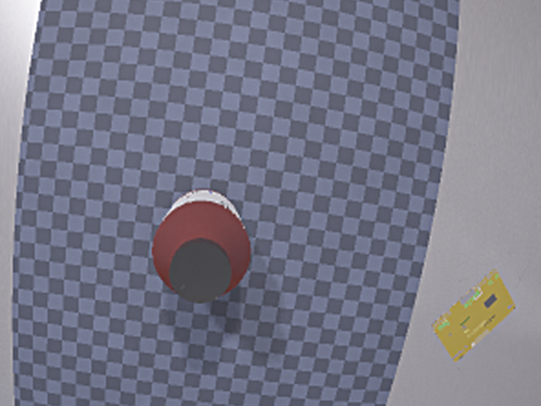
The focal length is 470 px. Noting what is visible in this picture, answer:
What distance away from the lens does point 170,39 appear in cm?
36.1

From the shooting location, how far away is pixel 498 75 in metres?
0.401

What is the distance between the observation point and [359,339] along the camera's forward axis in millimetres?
408

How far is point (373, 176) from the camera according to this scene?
1.292 ft

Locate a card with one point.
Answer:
(474, 315)

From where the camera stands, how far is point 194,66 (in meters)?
0.365

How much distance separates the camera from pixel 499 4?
1.294 feet

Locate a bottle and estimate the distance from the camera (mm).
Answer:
(201, 256), 220 mm

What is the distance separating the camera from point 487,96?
0.401 m
